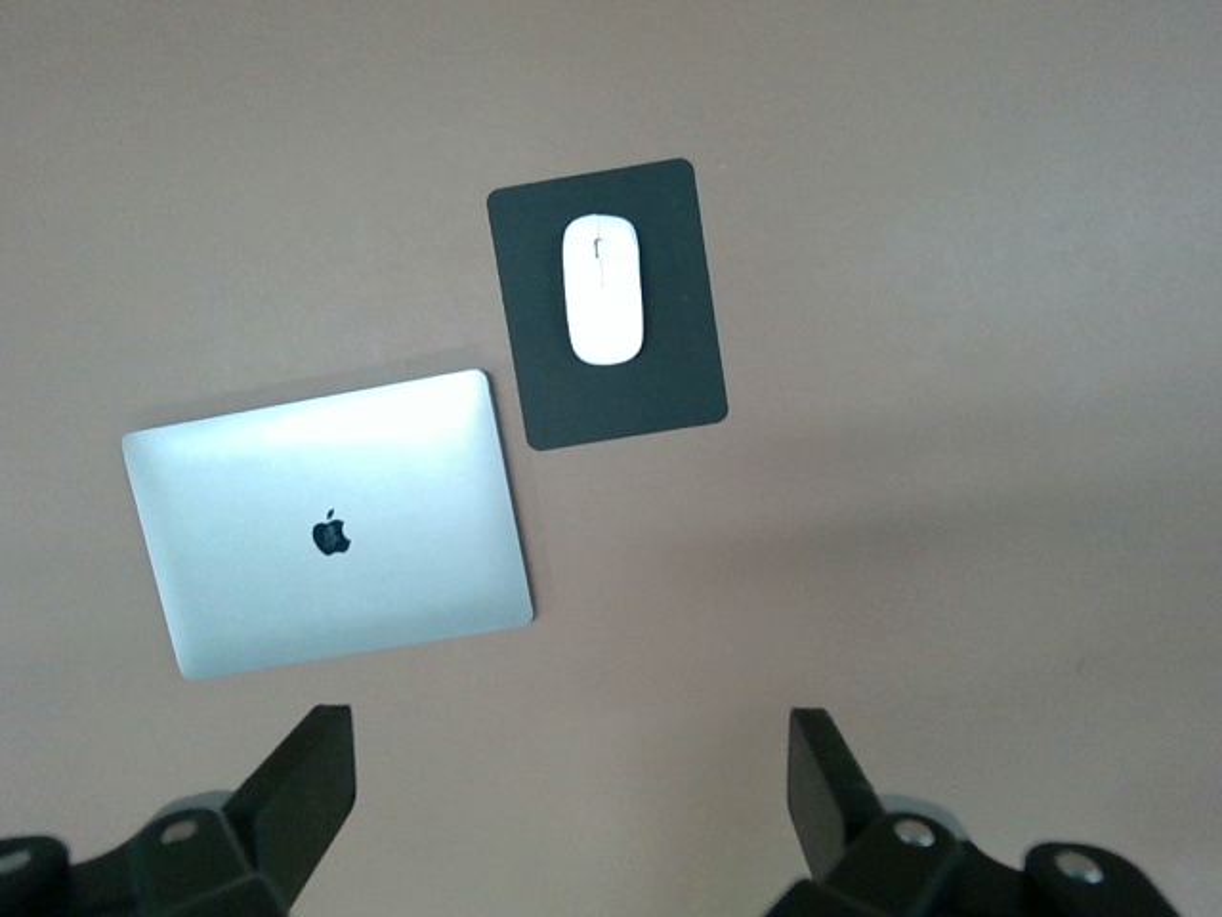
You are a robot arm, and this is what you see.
how long the mouse at <606, 289> is?

That's around 0.11 m.

From this photo, how wide is the mouse at <606, 289>?

Maybe 0.06 m.

Depth to the mouse at <606, 289>, please.

Somewhere near 0.56 m.

Estimate the distance that separates the laptop at <329, 522> and the mouse at <606, 289>.

Approximately 0.29 m.

